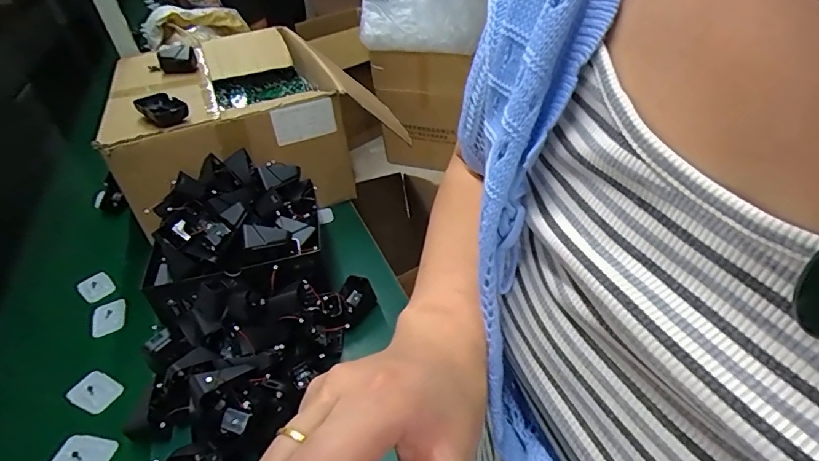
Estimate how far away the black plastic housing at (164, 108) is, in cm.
74.3
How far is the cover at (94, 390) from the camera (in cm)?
62.2
